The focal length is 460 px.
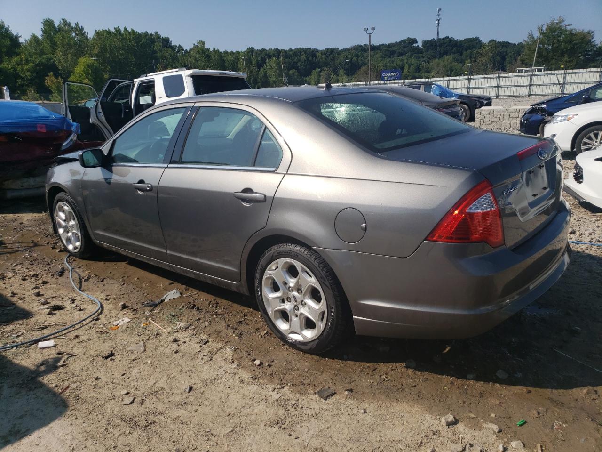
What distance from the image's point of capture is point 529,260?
244 centimetres

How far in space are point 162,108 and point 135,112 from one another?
619 centimetres

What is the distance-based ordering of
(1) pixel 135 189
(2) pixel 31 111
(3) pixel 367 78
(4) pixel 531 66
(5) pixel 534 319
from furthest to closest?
(3) pixel 367 78 → (4) pixel 531 66 → (2) pixel 31 111 → (1) pixel 135 189 → (5) pixel 534 319

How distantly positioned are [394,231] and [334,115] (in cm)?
98

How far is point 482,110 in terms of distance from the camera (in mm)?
13891

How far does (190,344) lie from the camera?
3203 millimetres

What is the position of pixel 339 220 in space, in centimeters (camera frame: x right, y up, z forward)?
(21, 3, 251)

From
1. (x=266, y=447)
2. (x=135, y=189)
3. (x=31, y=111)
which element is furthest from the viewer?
(x=31, y=111)

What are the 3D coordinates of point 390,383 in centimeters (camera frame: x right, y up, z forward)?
(52, -92, 267)

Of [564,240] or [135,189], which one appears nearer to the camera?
[564,240]

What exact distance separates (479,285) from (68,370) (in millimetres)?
2562

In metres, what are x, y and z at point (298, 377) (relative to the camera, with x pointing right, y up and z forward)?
(-0.02, -0.92, 2.77)

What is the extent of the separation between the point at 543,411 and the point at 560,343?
73 centimetres

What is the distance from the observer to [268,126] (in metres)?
3.01

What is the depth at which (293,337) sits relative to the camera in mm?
2967

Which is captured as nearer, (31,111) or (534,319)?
(534,319)

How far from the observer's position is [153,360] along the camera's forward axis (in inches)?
119

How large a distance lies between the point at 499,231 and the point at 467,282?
31 centimetres

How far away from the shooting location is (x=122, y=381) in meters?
2.82

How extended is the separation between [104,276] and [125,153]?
4.21ft

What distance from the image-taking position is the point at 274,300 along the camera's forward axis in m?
3.00

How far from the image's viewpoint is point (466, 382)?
2613 mm
